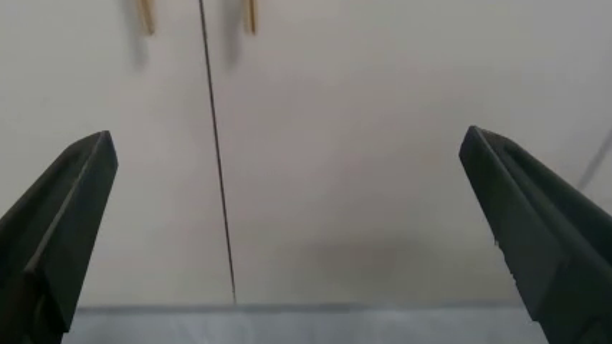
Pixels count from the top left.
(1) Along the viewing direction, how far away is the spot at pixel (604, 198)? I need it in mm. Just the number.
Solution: 600
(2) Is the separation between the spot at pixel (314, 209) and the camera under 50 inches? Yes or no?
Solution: yes
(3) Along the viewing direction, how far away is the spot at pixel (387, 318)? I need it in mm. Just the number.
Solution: 833
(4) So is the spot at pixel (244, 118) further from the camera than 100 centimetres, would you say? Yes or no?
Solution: no
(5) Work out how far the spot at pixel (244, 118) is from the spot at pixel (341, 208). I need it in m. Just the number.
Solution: 0.182
